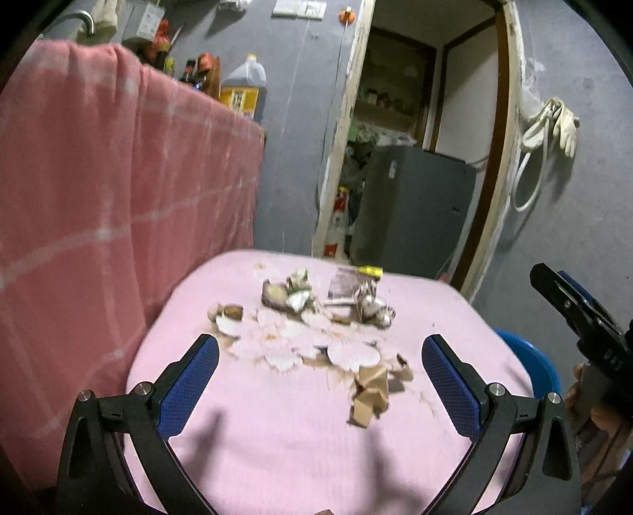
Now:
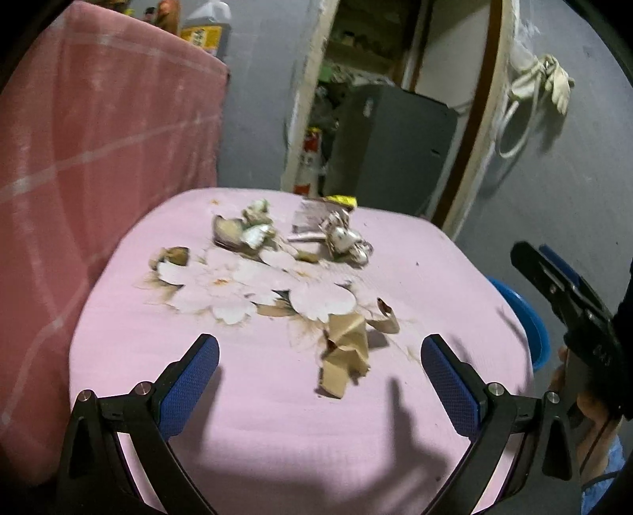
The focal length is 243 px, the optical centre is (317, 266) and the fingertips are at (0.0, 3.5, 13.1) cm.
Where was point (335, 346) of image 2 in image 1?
[363, 389]
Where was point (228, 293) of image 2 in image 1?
[277, 346]
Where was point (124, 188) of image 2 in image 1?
[180, 244]
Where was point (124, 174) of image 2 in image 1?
[180, 232]
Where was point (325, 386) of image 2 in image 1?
[355, 418]
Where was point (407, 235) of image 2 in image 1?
[426, 298]
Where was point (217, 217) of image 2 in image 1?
[265, 282]
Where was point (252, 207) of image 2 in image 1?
[295, 275]
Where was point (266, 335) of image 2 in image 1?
[309, 380]
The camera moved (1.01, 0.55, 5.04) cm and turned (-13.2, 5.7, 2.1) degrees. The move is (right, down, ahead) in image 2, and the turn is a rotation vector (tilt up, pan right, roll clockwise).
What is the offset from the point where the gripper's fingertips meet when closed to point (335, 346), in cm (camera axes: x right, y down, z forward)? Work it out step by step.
Same point in image 1: (363, 389)
Lens distortion: too large to triangulate
Depth by eye ≈ 13.9 cm
Right of the camera = (x − centre x) × depth ÷ focal length = (335 − 317) × 13.9 ÷ 243 = 1.0 cm
Down from the camera = (y − centre y) × depth ÷ focal length = (346 − 266) × 13.9 ÷ 243 = 4.6 cm
From the fingertips = (right, down, depth) − fingertips = (1.0, 4.6, 13.9) − (0.0, 3.5, 13.1) = (1.0, 1.1, 0.8) cm
Between the fingers? maybe
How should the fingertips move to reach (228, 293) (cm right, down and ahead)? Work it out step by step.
Same point in image 1: (277, 346)
Lens distortion: too large to triangulate
Depth by eye ≈ 17.4 cm
Right of the camera ≈ -6.8 cm
Down from the camera ≈ 2.0 cm
From the fingertips = (right, down, depth) − fingertips = (-6.8, 2.0, 17.4) − (0.0, 3.5, 13.1) = (-6.8, -1.5, 4.3) cm
Between the fingers? no
